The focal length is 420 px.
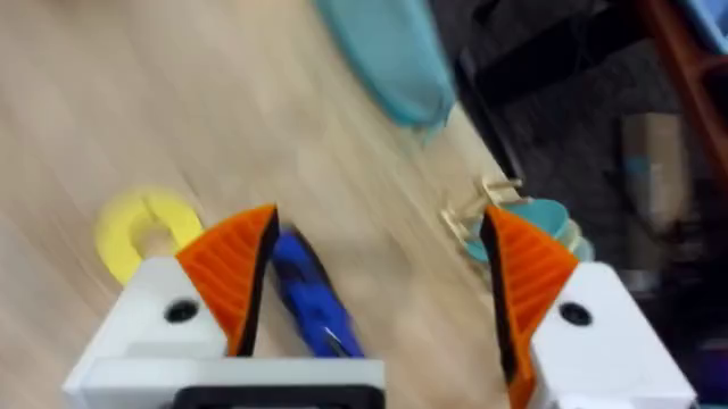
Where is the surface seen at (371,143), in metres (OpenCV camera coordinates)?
(0.003, -0.065, 0.497)

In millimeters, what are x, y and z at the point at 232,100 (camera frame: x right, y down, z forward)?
(-145, -104, 445)

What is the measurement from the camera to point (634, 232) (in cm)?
162.9

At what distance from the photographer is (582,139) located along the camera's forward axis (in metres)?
1.620

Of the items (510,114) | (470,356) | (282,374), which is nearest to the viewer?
(282,374)

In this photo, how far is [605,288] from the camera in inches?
5.09

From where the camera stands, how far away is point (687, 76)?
896mm

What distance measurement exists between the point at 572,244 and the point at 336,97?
0.305 metres

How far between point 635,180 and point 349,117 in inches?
60.92

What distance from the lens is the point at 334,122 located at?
48.3 centimetres

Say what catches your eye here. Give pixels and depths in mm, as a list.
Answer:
- blue screwdriver (307, 292): 416 mm

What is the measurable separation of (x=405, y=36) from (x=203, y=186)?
0.259 meters

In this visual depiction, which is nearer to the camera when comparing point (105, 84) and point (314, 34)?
point (105, 84)

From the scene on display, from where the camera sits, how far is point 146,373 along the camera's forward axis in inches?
3.79

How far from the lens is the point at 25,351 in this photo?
14.55 inches

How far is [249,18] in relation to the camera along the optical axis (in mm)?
455

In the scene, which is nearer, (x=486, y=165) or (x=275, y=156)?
(x=275, y=156)

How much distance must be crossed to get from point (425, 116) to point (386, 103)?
0.049 meters
